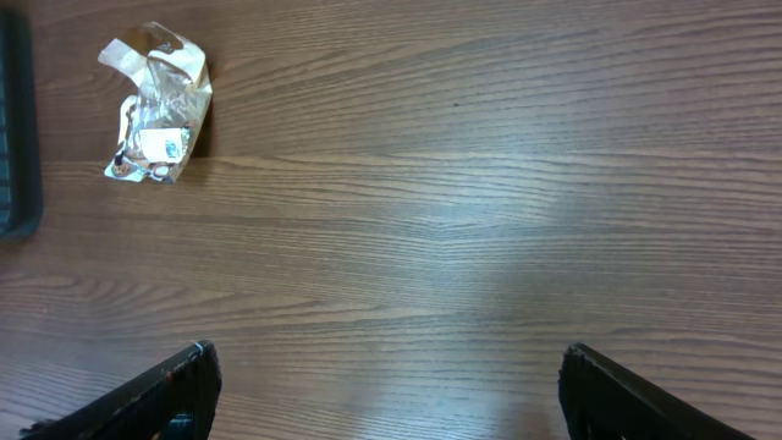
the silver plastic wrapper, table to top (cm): 4.7
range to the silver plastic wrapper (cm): 47.4
